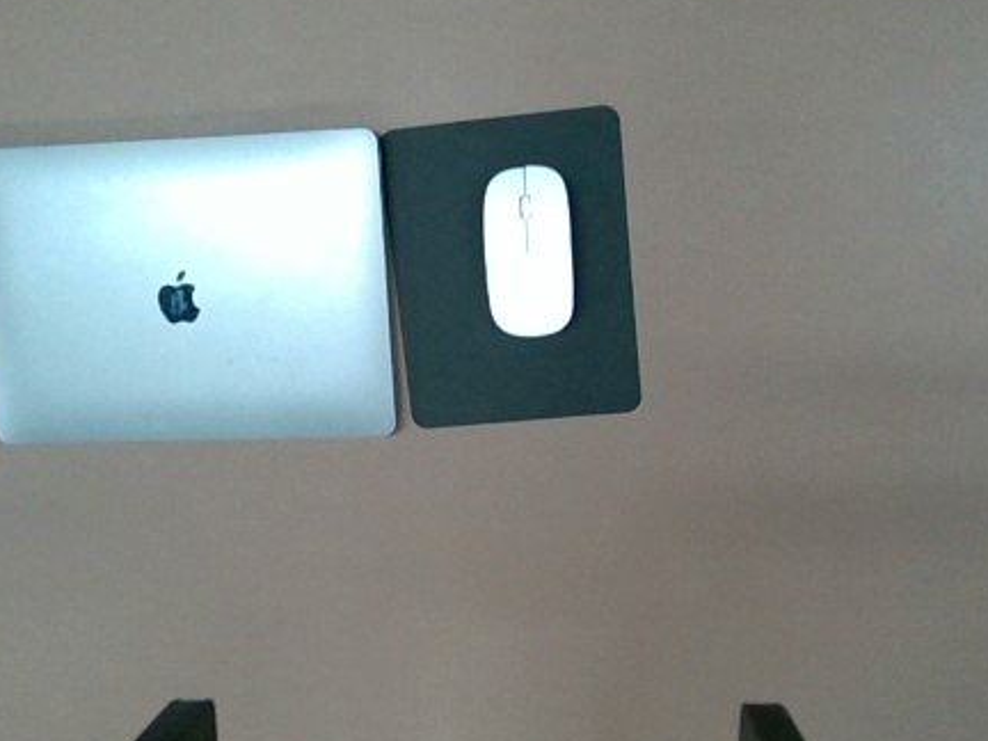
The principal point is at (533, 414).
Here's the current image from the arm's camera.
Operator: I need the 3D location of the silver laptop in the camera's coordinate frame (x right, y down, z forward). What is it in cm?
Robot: (-24.2, -8.8, 62.0)
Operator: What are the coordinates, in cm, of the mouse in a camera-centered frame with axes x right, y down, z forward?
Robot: (-0.7, -13.5, 59.0)
